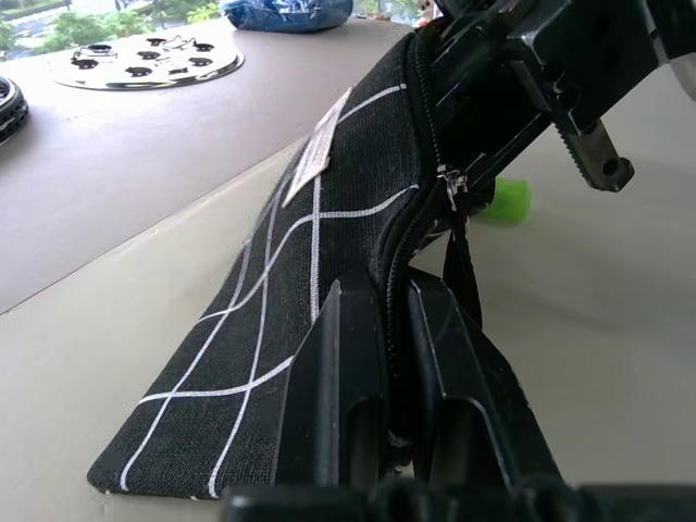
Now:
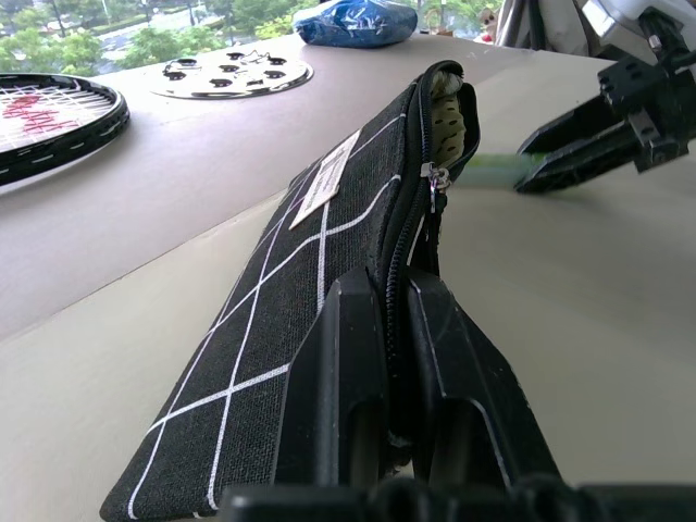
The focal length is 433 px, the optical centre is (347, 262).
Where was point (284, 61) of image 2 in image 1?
[211, 47]
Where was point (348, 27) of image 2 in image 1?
[280, 11]
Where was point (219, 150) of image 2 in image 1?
[135, 148]
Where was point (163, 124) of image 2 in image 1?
[70, 120]
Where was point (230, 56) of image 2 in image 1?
[150, 41]
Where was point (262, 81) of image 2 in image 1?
[187, 69]
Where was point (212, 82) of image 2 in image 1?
[129, 70]
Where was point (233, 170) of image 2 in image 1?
[151, 170]
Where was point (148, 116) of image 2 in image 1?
[51, 111]
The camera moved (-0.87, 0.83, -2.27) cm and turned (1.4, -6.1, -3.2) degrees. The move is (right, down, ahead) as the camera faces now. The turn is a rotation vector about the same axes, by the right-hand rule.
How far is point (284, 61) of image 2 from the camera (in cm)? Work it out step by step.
Match in image 1: (211, 47)
Lens distortion: small
Corrected for the turn = (211, 47) rotated by (-1.4, 6.1, 3.2) degrees = (273, 60)
Shift in x = 273 - 284 = -11 px
Pixels from centre = 273 - 347 = -74 px
Depth = (focal length × move right - pixels from centre × move ahead) / shift = (433 × (-0.87) - (-74) × (-2.27)) / (-11) = (-376.71 - 167.98) / (-11) = -544.69 / (-11) = 49.5 cm
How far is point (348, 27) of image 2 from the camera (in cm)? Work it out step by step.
Match in image 1: (280, 11)
Lens distortion: small
Corrected for the turn = (280, 11) rotated by (-1.4, 6.1, 3.2) degrees = (341, 25)
Shift in x = 341 - 348 = -7 px, too small to triangulate
Depth ≈ 54.7 cm
